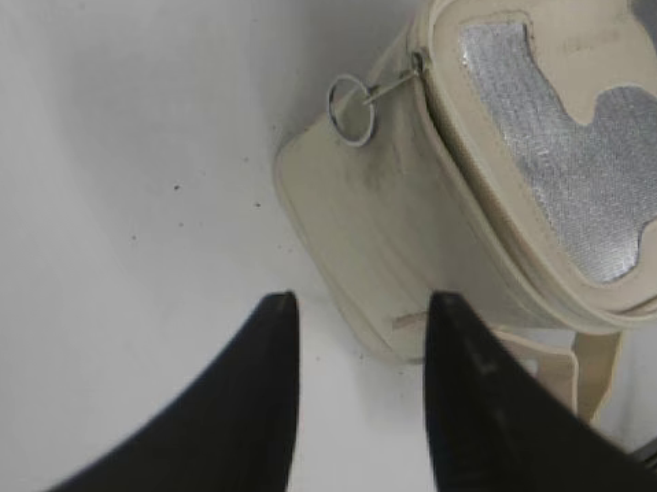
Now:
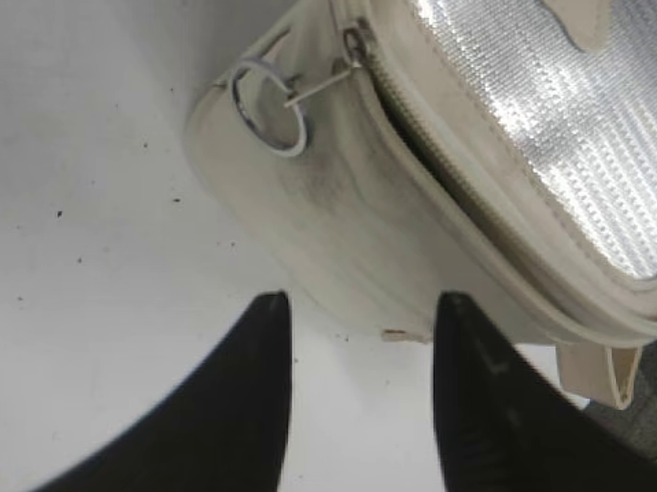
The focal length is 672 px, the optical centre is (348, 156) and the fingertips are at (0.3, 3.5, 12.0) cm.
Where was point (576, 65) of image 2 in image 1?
[566, 129]
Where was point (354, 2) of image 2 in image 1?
[422, 37]
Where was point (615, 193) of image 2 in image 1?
[582, 219]
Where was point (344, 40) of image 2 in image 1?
[411, 58]
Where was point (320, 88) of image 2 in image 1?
[389, 88]
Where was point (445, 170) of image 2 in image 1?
[460, 153]
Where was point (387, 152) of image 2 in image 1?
[424, 136]
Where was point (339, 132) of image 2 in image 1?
[395, 124]
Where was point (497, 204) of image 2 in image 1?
[492, 185]
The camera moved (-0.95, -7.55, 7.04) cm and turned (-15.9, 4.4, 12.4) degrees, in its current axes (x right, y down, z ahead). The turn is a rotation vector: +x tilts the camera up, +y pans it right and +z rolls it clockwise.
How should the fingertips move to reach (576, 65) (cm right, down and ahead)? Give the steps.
In image 1: (566, 129)
Lens distortion: small
Corrected for the turn = (566, 129) rotated by (15.9, -4.4, -12.4) degrees = (490, -105)
Shift in y = -105 − 65 = -170 px
Pixels from centre = -105 − 156 = -261 px
Depth = (focal length × move down − pixels from centre × move ahead) ÷ shift = (672 × (-7.55) − (-261) × 7.04) ÷ (-170) = (-5073.6 − (-1837.44)) ÷ (-170) = -3236.16 ÷ (-170) = 19.0 cm
Right of the camera = (x − centre x) × depth ÷ focal length = (576 − 348) × 19.0 ÷ 672 = 6.4 cm
Down from the camera = (y − centre y) × depth ÷ focal length = (65 − 156) × 19.0 ÷ 672 = -2.6 cm
Offset = (right, down, depth) − fingertips = (6.4, -2.6, 19.0) − (0.3, 3.5, 12.0) = (6.1, -6.1, 7.0) cm
Between the fingers? no
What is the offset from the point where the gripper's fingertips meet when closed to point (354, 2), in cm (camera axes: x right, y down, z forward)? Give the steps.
In image 1: (422, 37)
Lens distortion: small
Corrected for the turn = (422, 37) rotated by (15.9, -4.4, -12.4) degrees = (324, -178)
Shift in y = -178 − 2 = -180 px
Pixels from centre = -178 − 156 = -334 px
Depth = (focal length × move down − pixels from centre × move ahead) ÷ shift = (672 × (-7.55) − (-334) × 7.04) ÷ (-180) = (-5073.6 − (-2351.36)) ÷ (-180) = -2722.24 ÷ (-180) = 15.1 cm
Right of the camera = (x − centre x) × depth ÷ focal length = (354 − 348) × 15.1 ÷ 672 = 0.1 cm
Down from the camera = (y − centre y) × depth ÷ focal length = (2 − 156) × 15.1 ÷ 672 = -3.5 cm
Offset = (right, down, depth) − fingertips = (0.1, -3.5, 15.1) − (0.3, 3.5, 12.0) = (-0.2, -7.0, 3.1) cm
Between the fingers? no
